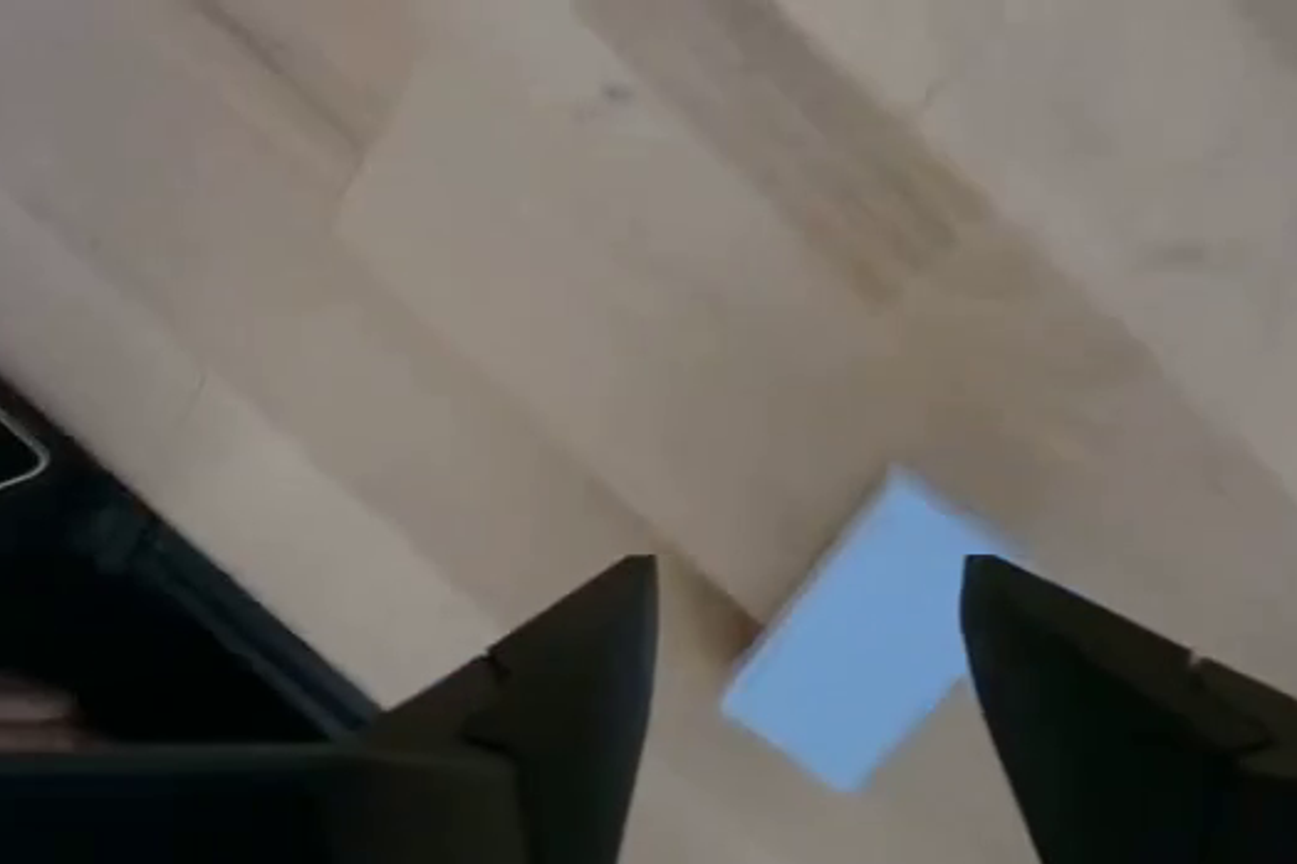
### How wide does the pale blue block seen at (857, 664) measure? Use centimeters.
3.3 centimeters or so.

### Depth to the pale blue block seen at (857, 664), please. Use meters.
Depth: 0.156 meters.

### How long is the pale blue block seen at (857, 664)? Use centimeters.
Roughly 6.1 centimeters.

